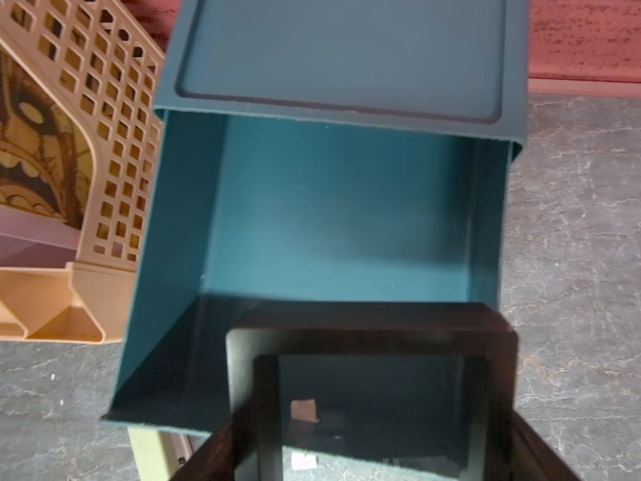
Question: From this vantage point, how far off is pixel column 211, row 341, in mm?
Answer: Estimated at 230 mm.

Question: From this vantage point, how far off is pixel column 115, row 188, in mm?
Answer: Estimated at 374 mm.

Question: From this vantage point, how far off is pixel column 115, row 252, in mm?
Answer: Estimated at 375 mm.

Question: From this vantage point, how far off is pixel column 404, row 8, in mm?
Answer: Estimated at 167 mm.

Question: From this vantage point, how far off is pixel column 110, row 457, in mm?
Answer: Estimated at 377 mm.

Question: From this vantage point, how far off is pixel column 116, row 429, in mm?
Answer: Estimated at 383 mm.

